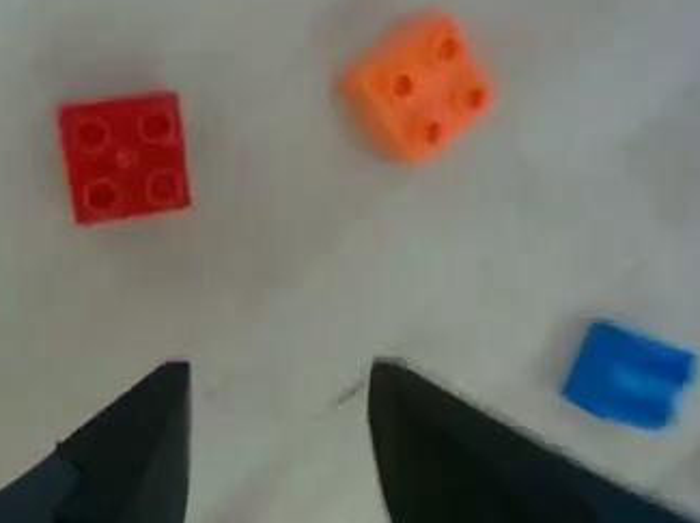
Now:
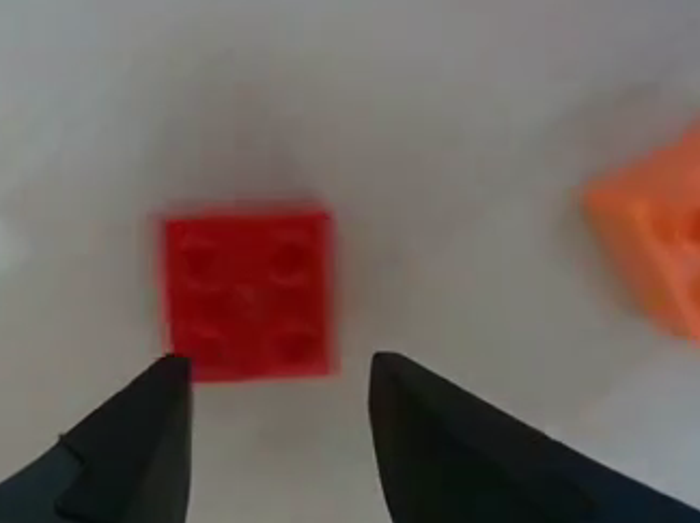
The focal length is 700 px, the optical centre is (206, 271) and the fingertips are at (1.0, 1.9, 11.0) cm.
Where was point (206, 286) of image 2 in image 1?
[96, 150]
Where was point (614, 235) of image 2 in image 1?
[353, 98]
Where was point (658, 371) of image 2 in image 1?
[385, 188]
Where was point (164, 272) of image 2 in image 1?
[63, 144]
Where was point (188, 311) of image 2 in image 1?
[84, 170]
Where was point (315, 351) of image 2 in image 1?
[177, 190]
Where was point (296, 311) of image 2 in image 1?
[163, 161]
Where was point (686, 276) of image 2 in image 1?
[396, 119]
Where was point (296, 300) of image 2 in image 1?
[162, 153]
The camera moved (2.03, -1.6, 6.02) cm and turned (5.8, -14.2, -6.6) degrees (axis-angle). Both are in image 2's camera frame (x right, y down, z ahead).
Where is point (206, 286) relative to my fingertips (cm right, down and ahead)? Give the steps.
Same point in image 1: (96, 150)
Lens distortion: small
Without the rotation = (96, 150) rotated by (-5.8, 14.2, 6.6) degrees = (281, 221)
Parallax in x = 281 - 206 = 75 px
Pixels from centre = 281 - 206 = 75 px
Depth = (focal length * move right - pixels from centre * move ahead) / parallax = (700 * 2.03 - 75 * 6.02) / 75 = (1421 - 451.5) / 75 = 969.5 / 75 = 12.9 cm
Right of the camera = (x - centre x) * depth / focal length = (206 - 206) * 12.9 / 700 = 0.0 cm
Down from the camera = (y - centre y) * depth / focal length = (286 - 271) * 12.9 / 700 = 0.3 cm
Offset = (right, down, depth) - fingertips = (0.0, 0.3, 12.9) - (1.0, 1.9, 11.0) = (-1.0, -1.6, 1.9) cm
Would the fingertips close on that exact spot? no
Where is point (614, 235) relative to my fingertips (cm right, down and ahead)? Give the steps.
Same point in image 1: (353, 98)
Lens distortion: small
Without the rotation = (353, 98) rotated by (-5.8, 14.2, 6.6) degrees = (560, 189)
Parallax in x = 560 - 614 = -54 px
Pixels from centre = 560 - 206 = 354 px
Depth = (focal length * move right - pixels from centre * move ahead) / parallax = (700 * 2.03 - 354 * 6.02) / (-54) = (1421 - 2131.08) / (-54) = -710.08 / (-54) = 13.1 cm
Right of the camera = (x - centre x) * depth / focal length = (614 - 206) * 13.1 / 700 = 7.6 cm
Down from the camera = (y - centre y) * depth / focal length = (235 - 271) * 13.1 / 700 = -0.7 cm
Offset = (right, down, depth) - fingertips = (7.6, -0.7, 13.1) - (1.0, 1.9, 11.0) = (6.6, -2.6, 2.1) cm
Would the fingertips close on that exact spot? no
